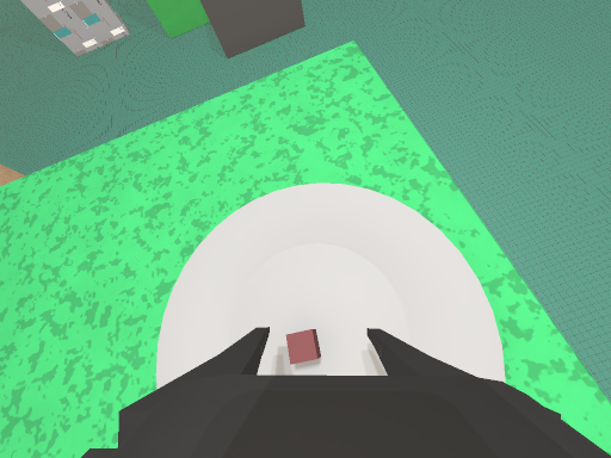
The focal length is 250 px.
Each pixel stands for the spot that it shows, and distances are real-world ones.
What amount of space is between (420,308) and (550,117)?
1386 mm

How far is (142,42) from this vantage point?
74.10 inches

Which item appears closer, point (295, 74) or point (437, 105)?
point (295, 74)

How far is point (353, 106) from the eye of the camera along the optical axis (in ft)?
0.90

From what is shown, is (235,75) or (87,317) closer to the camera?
(87,317)

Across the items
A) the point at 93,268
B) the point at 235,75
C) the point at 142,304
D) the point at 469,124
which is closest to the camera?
the point at 142,304

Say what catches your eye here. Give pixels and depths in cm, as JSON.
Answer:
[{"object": "block", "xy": [303, 346], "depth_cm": 17.3}, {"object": "plate", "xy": [328, 288], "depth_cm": 20.3}]

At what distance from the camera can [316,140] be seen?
0.873 ft

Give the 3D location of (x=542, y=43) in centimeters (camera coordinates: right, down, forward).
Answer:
(112.7, -88.3, 120.6)

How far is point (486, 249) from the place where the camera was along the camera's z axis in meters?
0.20

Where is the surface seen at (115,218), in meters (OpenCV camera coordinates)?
(-0.208, -0.011, 0.277)

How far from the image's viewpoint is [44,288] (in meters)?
0.26

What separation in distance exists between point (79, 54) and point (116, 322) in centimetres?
274.9

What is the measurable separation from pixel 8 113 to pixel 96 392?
276.3 centimetres

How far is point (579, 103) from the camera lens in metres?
1.06

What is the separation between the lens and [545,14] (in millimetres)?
1268

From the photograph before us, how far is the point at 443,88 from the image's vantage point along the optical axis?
1214mm

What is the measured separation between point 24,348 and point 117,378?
11.1cm
